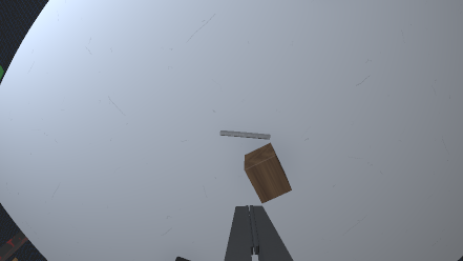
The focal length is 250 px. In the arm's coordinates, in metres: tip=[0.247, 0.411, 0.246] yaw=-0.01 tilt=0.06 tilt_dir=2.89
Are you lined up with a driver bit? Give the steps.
Driver bit: at (245, 135)
Spot straight below the gripper: (247, 138)
Error right in the picture ≈ -0.003 m
Error up in the picture ≈ 0.006 m
Picture right, in the arm's axes = (cos(yaw), sin(yaw)) = (cos(-0.01), sin(-0.01)) = (1.000, -0.010)
Picture up, in the arm's axes = (-sin(yaw), cos(yaw)) = (0.010, 1.000)
Move = error right · picture right + error up · picture up = -0.003 · (1.000, -0.010) + 0.006 · (0.010, 1.000) = (-0.003, 0.006) m
Target = tip + move = (0.247, 0.411) + (-0.003, 0.006) = (0.244, 0.417) m
Distance to move = √((-0.003)² + 0.006²) = 0.007 m
Lined up (within 0.02 m)? 0.007 < 0.02, so yes
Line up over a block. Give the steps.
Block: at (266, 173)
Spot straight below the gripper: (247, 138)
Error right in the picture ≈ 0.020 m
Error up in the picture ≈ -0.026 m
Picture right, in the arm's axes = (cos(yaw), sin(yaw)) = (cos(-0.01), sin(-0.01)) = (1.000, -0.010)
Picture up, in the arm's axes = (-sin(yaw), cos(yaw)) = (0.010, 1.000)
Move = error right · picture right + error up · picture up = 0.020 · (1.000, -0.010) + (-0.026) · (0.010, 1.000) = (0.020, -0.026) m
Target = tip + move = (0.247, 0.411) + (0.020, -0.026) = (0.267, 0.385) m
Distance to move = √(0.020² + (-0.026)²) = 0.033 m
Lined up already (within 0.02 m)? 0.033 ≥ 0.02, so no
